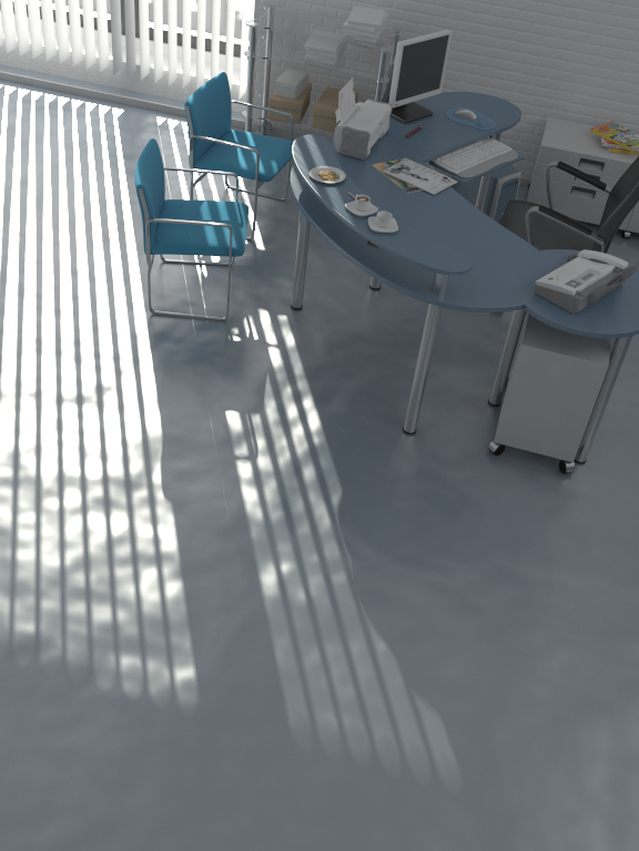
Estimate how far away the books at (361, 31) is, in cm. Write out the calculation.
Edge pixels: (343, 27), (379, 32)
Physical span ≈ 21.5 cm
Span in pixels = √((379 - 343)² + (32 - 27)²) = 36 px
Focal length ≈ 980 px
Depth = focal length × physical span / span in pixels = 980 × 21.5 / 36 = 585.3 cm
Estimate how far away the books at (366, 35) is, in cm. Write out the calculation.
Edge pixels: (342, 28), (382, 35)
Physical span ≈ 23.4 cm
Span in pixels = √((382 - 342)² + (35 - 28)²) = 41 px
Depth = focal length × physical span / span in pixels = 980 × 23.4 / 41 = 559.3 cm
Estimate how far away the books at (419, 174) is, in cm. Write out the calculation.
Edge pixels: (382, 171), (455, 182)
Physical span ≈ 35.0 cm
Span in pixels = √((455 - 382)² + (182 - 171)²) = 74 px
Depth = focal length × physical span / span in pixels = 980 × 35.0 / 74 = 463.5 cm
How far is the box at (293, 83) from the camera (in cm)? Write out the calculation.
Edge pixels: (274, 84), (308, 84)
Physical span ≈ 21.2 cm
Span in pixels = 308 - 274 = 34 px
Depth = focal length × physical span / span in pixels = 980 × 21.2 / 34 = 611.1 cm
